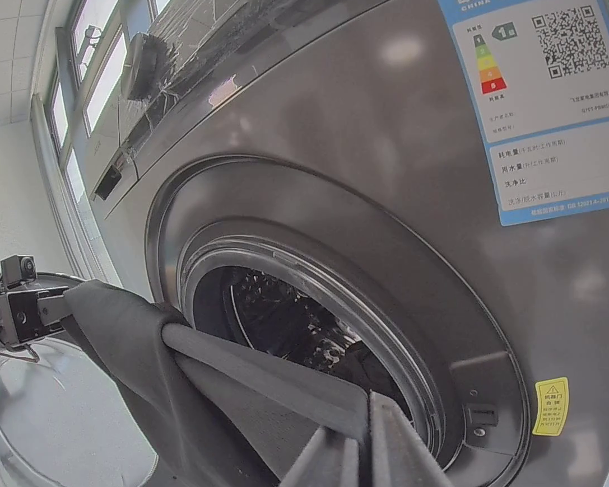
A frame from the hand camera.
(1) Of the surface at (x=563, y=432) and the surface at (x=518, y=7), which has the smaller depth?
Solution: surface at (x=518, y=7)
(2) ok so the surface at (x=163, y=22) and the surface at (x=598, y=399), which one is further away from the camera in this shot
Solution: surface at (x=163, y=22)
(3) What depth does the camera see the surface at (x=475, y=26) at? Give it in inches.
Solution: 3.5
(4) What's the distance to the surface at (x=533, y=64) from the camera position? Give it in inches.
Solution: 3.2
(5) What's the distance to the surface at (x=537, y=167) from the camera position? Give it in inches.
Solution: 3.7
(6) dist the surface at (x=475, y=26) to the surface at (x=163, y=22)? Give it in inches.
Solution: 9.3
